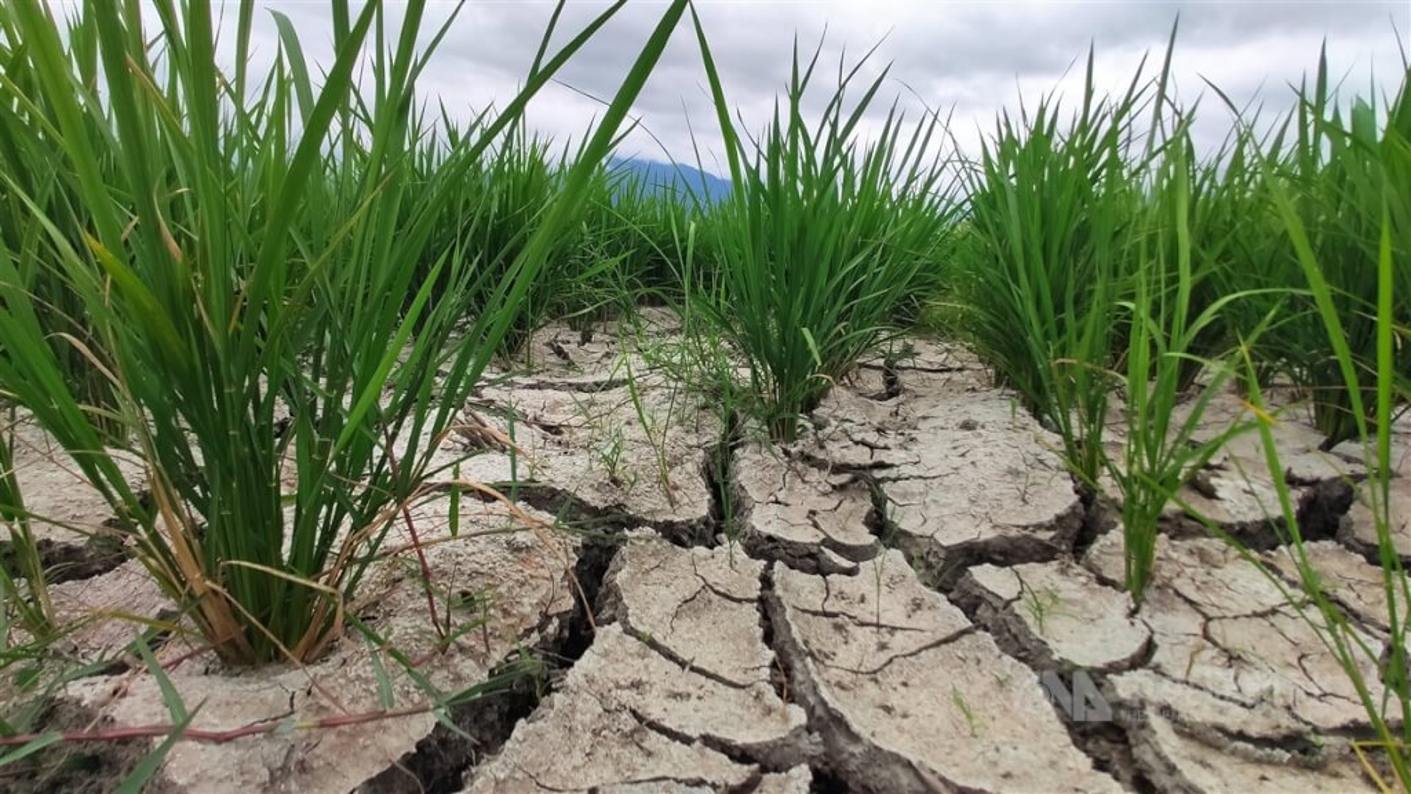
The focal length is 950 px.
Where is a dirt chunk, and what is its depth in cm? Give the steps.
Position in the image: (1056, 615)
Edge pixels: (959, 583), (1149, 647)
Size in pixels = √((1149 - 959)² + (647 - 583)²) = 200 px
True size ≈ 13.3 cm
Depth = focal length · true size / size in pixels = 950 · 13.3 / 200 = 63.2 cm
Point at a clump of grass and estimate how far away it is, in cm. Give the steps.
Position in the image: (1163, 370)
Edge pixels: (1137, 607), (1184, 131)
Size in pixels = √((1184 - 1137)² + (607 - 131)²) = 478 px
True size ≈ 31.3 cm
Depth = focal length · true size / size in pixels = 950 · 31.3 / 478 = 62.2 cm
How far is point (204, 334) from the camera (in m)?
0.444
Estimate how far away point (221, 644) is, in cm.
51.5
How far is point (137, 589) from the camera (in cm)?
62.0
